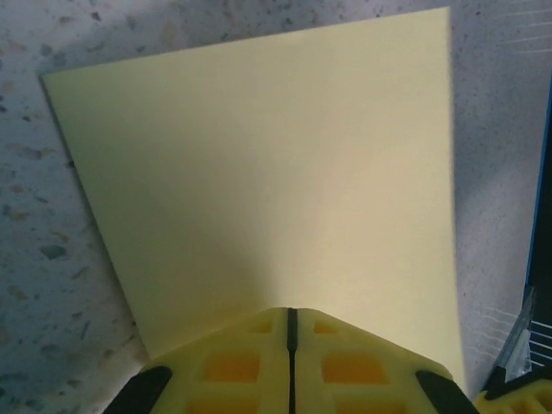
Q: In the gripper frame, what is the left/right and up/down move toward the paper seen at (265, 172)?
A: Left 0.008 m and up 0.030 m.
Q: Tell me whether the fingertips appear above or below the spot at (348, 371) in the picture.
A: Above.
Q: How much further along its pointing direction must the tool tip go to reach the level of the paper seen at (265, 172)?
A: 0.027 m.
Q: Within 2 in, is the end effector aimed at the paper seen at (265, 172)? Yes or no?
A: Yes.
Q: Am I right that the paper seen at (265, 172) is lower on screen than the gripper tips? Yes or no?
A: No.
